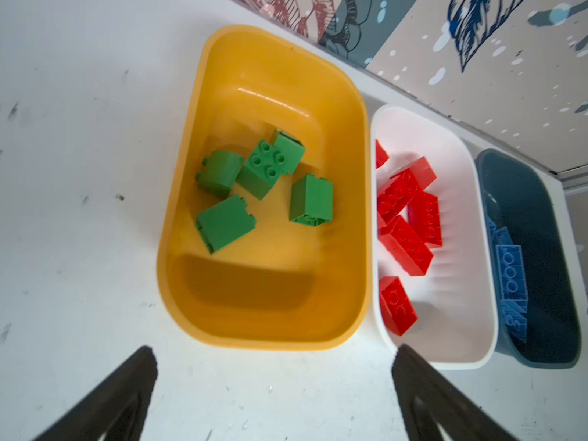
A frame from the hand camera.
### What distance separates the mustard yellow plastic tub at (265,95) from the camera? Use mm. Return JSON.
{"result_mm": 276}

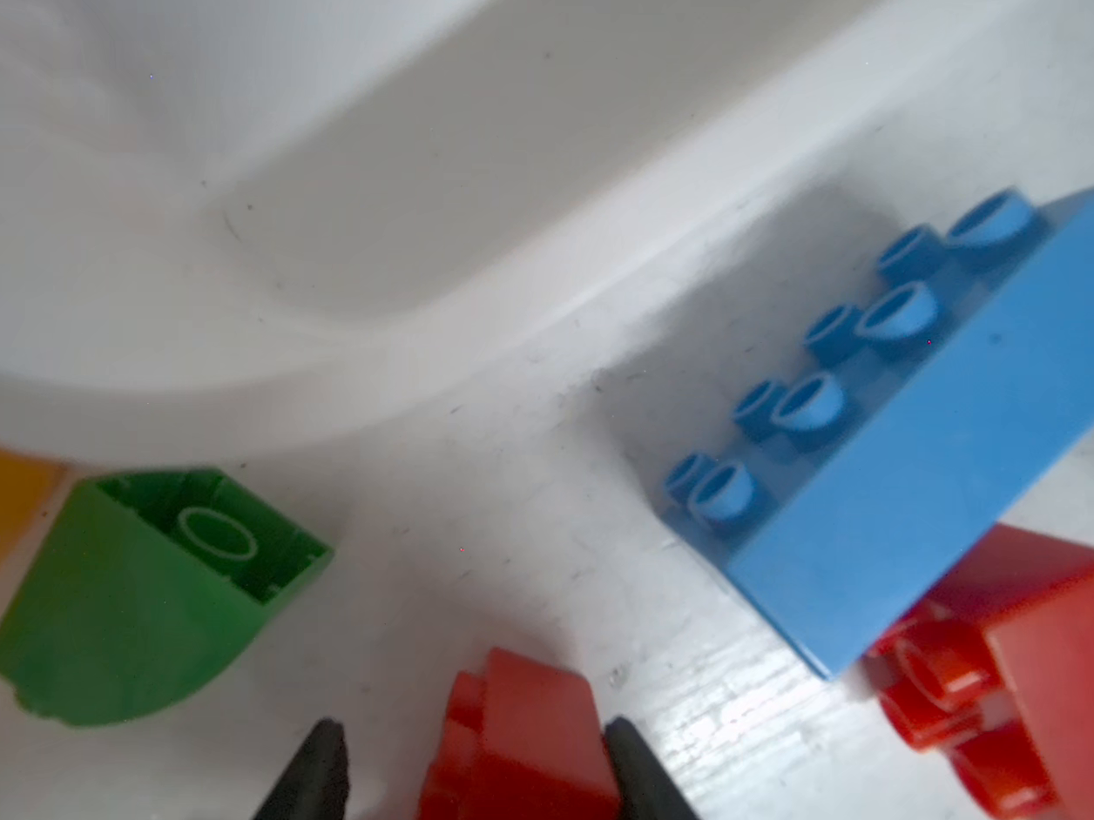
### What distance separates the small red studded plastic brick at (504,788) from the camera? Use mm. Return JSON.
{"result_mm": 77}

